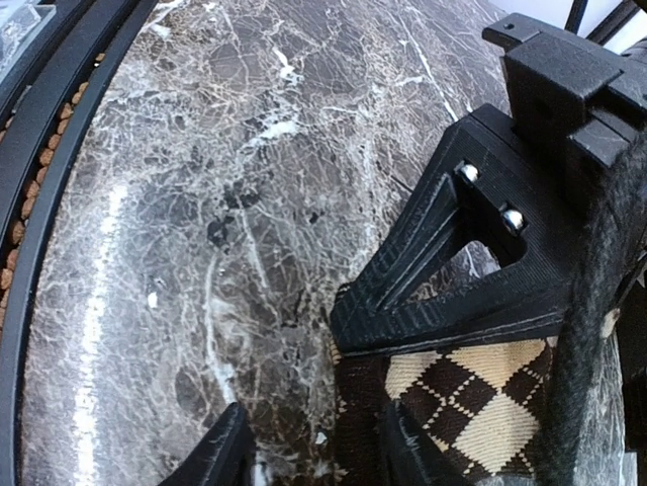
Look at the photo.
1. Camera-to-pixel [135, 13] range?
Approximately 150mm.
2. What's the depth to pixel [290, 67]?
Around 169mm.
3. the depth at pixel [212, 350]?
Approximately 103mm.
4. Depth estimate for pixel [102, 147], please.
Somewhere near 115mm.
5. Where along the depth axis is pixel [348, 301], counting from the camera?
The depth is 108mm.
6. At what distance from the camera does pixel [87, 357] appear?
Close to 87mm.
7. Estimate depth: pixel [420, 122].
Roughly 187mm from the viewpoint.
